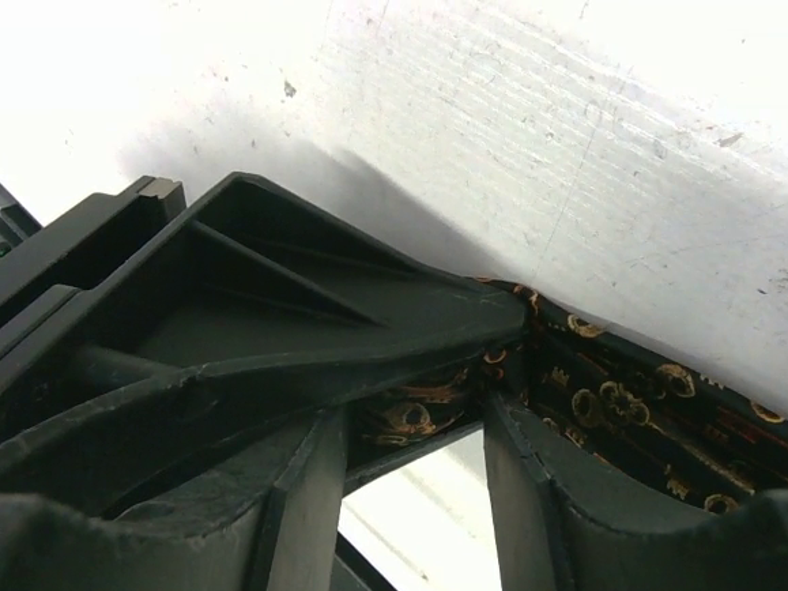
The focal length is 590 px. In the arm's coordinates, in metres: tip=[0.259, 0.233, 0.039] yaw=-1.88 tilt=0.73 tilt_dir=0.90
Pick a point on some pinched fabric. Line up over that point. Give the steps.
Pinched fabric: at (634, 407)
Spot straight below the gripper: (484, 342)
Error right in the image ≈ 0.046 m
Error up in the image ≈ 0.007 m (as if seen from straight overhead; perspective puts the point's pixel below the landing spot)
Image right, in the arm's axes = (cos(yaw), sin(yaw)) = (cos(-1.88), sin(-1.88)) = (-0.304, -0.953)
Image up, in the arm's axes = (-sin(yaw), cos(yaw)) = (0.953, -0.304)
Move = error right * image right + error up * image up = 0.046 * (-0.304, -0.953) + 0.007 * (0.953, -0.304) = (-0.007, -0.046) m
Goal = tip + move = (0.259, 0.233) + (-0.007, -0.046) = (0.252, 0.187) m
Distance to move = sqrt((-0.007)^2 + (-0.046)^2) = 0.047 m
Lined up already (within 0.02 m)? 0.047 >= 0.02, so no
